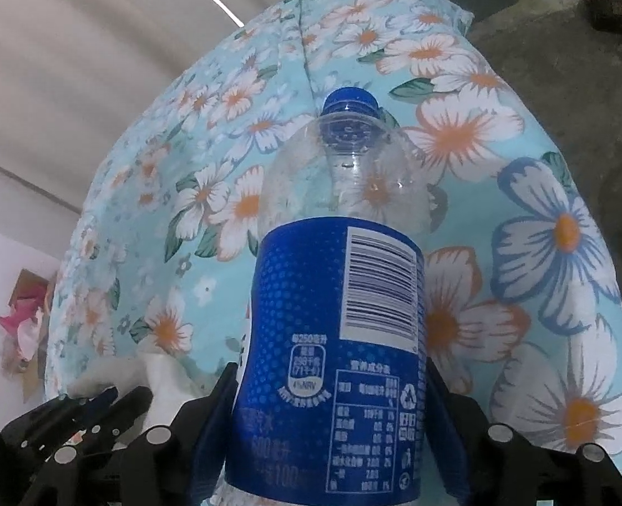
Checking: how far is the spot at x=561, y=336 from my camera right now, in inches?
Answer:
3.6 in.
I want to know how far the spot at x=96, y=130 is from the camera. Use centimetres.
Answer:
98.1 cm.
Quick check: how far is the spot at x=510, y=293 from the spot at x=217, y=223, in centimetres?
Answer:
17.5 cm.
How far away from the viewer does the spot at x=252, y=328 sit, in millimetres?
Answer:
97 mm.
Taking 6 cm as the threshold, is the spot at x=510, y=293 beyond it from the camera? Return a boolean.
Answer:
True
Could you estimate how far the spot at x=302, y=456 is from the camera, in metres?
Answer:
0.072 m.
